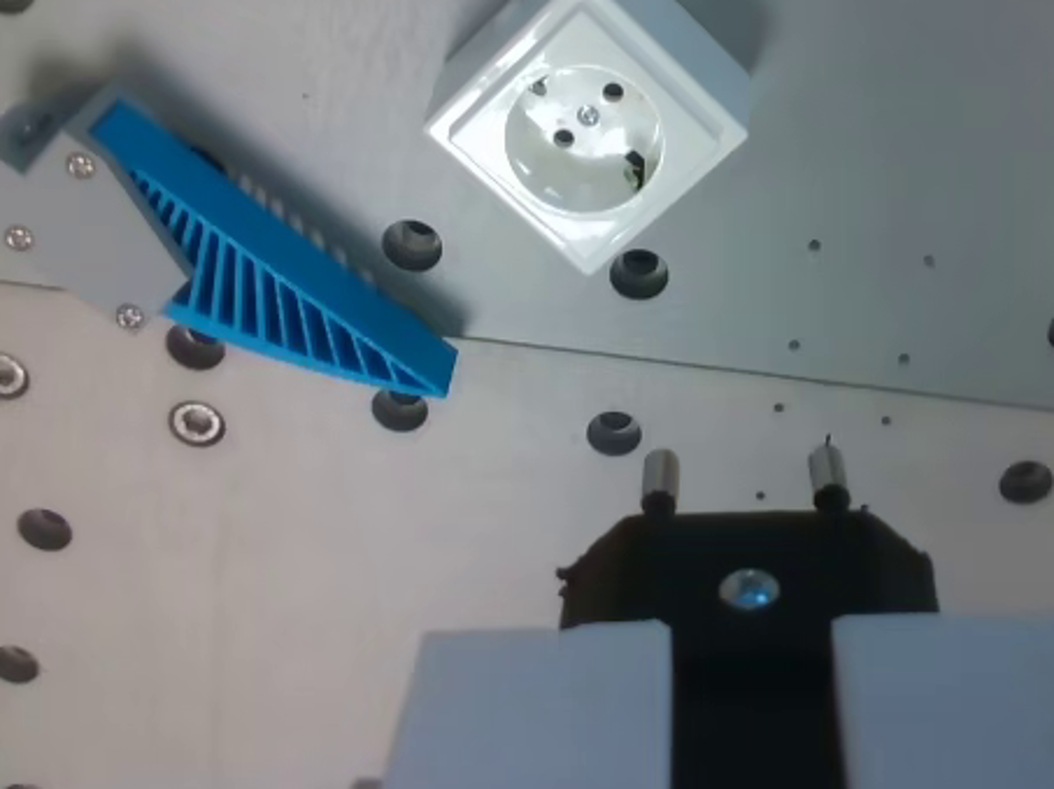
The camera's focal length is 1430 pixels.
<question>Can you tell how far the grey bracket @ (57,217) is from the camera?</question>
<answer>38.2 centimetres.</answer>
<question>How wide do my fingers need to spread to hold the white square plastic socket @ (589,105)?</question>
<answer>7.1 centimetres.</answer>
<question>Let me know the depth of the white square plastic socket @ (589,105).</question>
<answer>37.4 centimetres.</answer>
